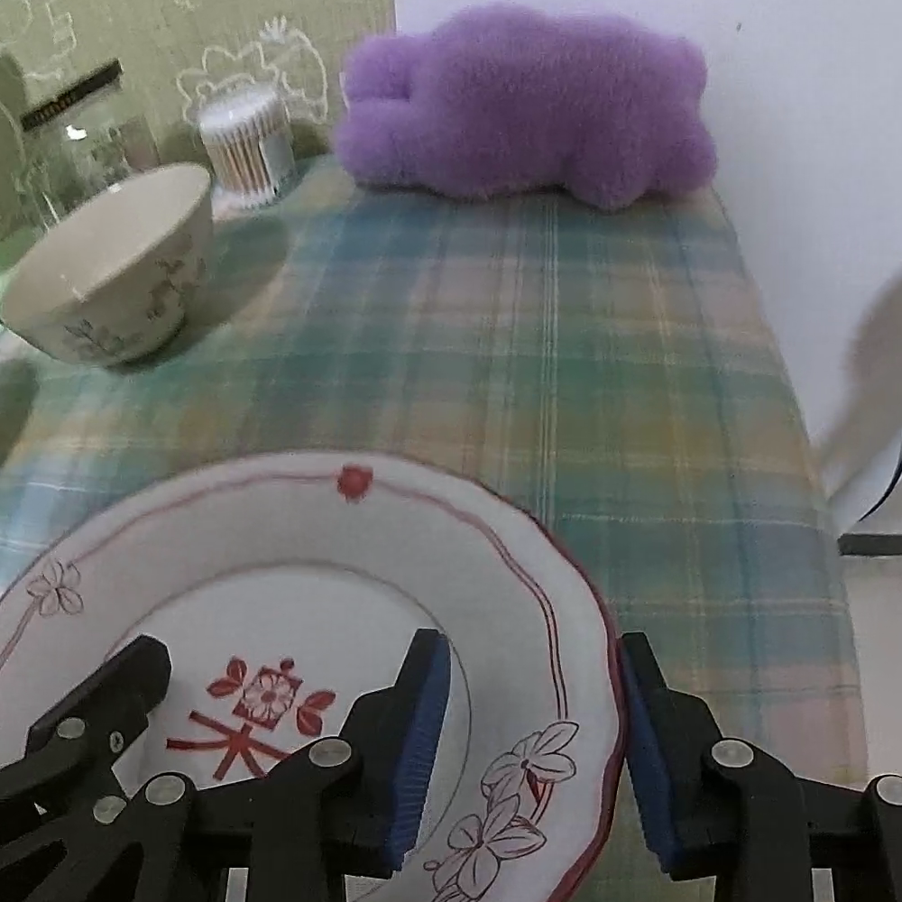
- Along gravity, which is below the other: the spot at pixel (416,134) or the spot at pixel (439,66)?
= spot at pixel (416,134)
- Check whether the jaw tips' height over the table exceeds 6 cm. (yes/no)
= no
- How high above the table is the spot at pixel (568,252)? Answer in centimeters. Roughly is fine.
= 0
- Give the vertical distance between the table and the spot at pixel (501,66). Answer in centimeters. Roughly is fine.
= 8
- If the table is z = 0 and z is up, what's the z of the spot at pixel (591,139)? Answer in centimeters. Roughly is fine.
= 4
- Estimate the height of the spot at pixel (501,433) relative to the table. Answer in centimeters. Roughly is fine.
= 0
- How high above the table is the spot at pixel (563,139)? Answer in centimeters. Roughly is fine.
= 4
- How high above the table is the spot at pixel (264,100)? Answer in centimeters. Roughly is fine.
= 7
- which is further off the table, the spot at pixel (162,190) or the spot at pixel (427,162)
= spot at pixel (162,190)
